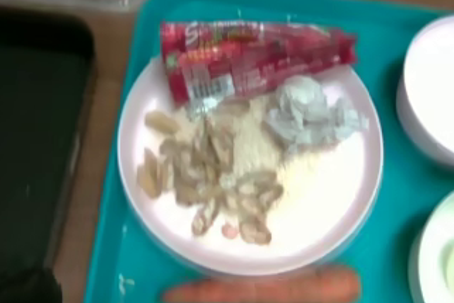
Would a robot that believes the crumpled paper wad is further right than the peanut shells in this view be mistaken? -> No.
Seen from the camera, in which direction would pushing the peanut shells sideways never bring it nearer to the crumpled paper wad: right or left? -> Left.
If the image is revealed gradually from the bottom up, which of the red snack wrapper or the crumpled paper wad appears last? -> The red snack wrapper.
If the plate located at column 338, row 196 were pushed to the right in the image, would it end up nearer the photo's centre? -> No.
